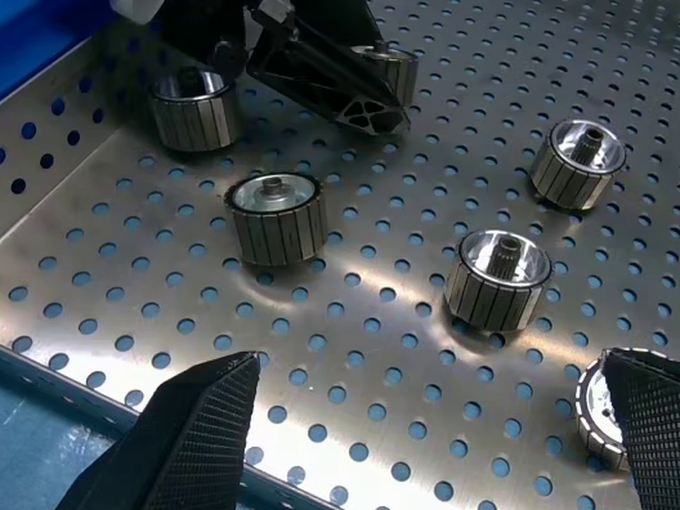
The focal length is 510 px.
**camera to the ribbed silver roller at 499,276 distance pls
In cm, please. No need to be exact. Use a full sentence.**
In camera coordinates, the ribbed silver roller at 499,276 has a depth of 19cm.

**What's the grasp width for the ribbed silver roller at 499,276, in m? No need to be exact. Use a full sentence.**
Side to side, the width of the ribbed silver roller at 499,276 is about 0.03m.

